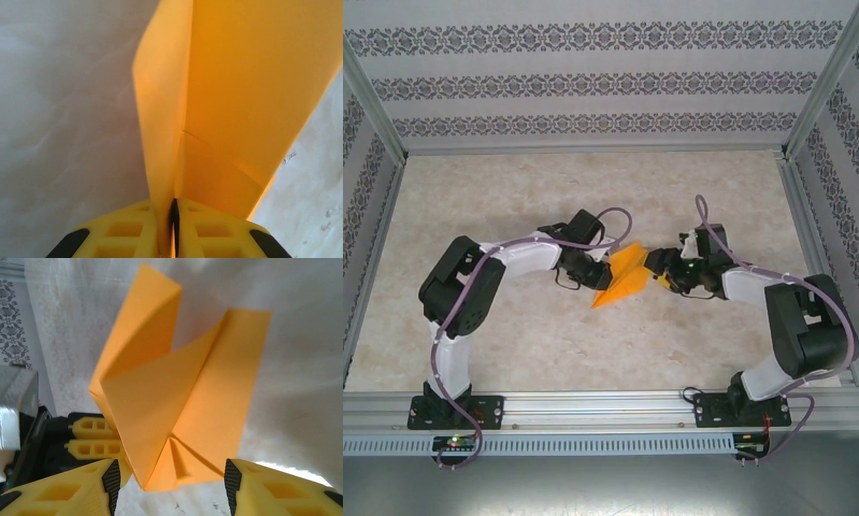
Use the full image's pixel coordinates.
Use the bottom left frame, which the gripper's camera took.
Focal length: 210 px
Which is the far one, point x=100, y=281 or point x=230, y=388?
Point x=100, y=281.
Which one's further back, point x=22, y=394 or point x=306, y=275?
Point x=22, y=394.
Quick one: point x=268, y=483 nearer the lens than point x=48, y=278? Write 1 for yes and 0 for no.
1
Based on this photo, what's the distance between point x=268, y=483 and point x=100, y=281?
240 mm.
For this image, is point x=139, y=467 less than 72 mm away from the camera? Write 1 for yes and 0 for no.
0
What's the as-the-crow-flies distance from point x=306, y=275 to point x=22, y=394?
155 mm.
